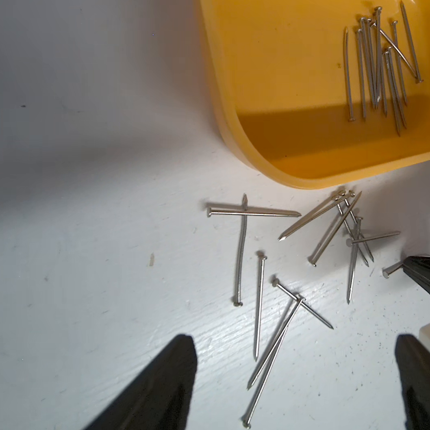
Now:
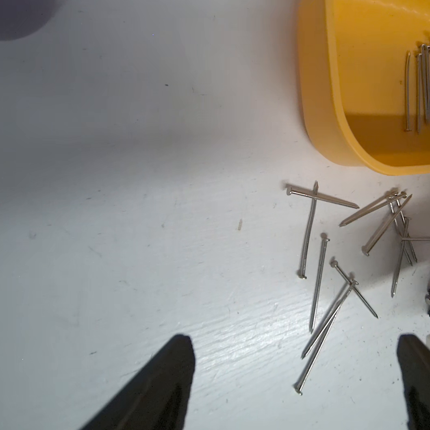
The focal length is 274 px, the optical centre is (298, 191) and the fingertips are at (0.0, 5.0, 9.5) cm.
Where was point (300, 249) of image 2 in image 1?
[232, 274]
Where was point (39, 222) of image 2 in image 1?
out of view
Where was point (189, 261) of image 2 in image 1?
[90, 313]
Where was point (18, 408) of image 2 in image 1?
out of view
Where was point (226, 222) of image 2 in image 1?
[132, 260]
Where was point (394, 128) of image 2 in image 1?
[335, 120]
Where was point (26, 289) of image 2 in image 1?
out of view
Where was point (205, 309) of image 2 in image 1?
[119, 362]
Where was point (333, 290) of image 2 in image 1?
[278, 310]
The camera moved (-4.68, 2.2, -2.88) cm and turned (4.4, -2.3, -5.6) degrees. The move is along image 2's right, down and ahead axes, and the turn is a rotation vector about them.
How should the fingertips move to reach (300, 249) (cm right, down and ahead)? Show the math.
In image 1: (232, 274)
Lens distortion: small
Corrected for the turn = (232, 274) rotated by (-4.4, 2.3, 5.6) degrees = (233, 290)
Shift in x = 233 - 300 = -67 px
Pixels from centre = 233 - 298 = -65 px
Depth = (focal length * move right - pixels from centre * move ahead) / shift = (274 * (-4.68) - (-65) * (-2.88)) / (-67) = (-1282.32 - 187.2) / (-67) = -1469.52 / (-67) = 21.9 cm
Right of the camera ≈ 0.2 cm
Down from the camera ≈ 4.4 cm
Offset = (right, down, depth) - fingertips = (0.2, 4.4, 21.9) - (0.0, 5.0, 9.5) = (0.2, -0.6, 12.4) cm
Between the fingers? no
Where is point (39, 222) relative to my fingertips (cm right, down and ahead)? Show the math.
In image 1: out of view, so can't triangulate
Depth ≈ 15.3 cm
Right of the camera = (x - centre x) * depth / focal length = (39 - 298) * 15.3 / 274 = -14.5 cm
Down from the camera = (y - centre y) * depth / focal length = (222 - 191) * 15.3 / 274 = 1.7 cm
Offset = (right, down, depth) - fingertips = (-14.5, 1.7, 15.3) - (0.0, 5.0, 9.5) = (-14.5, -3.3, 5.8) cm
Between the fingers? no
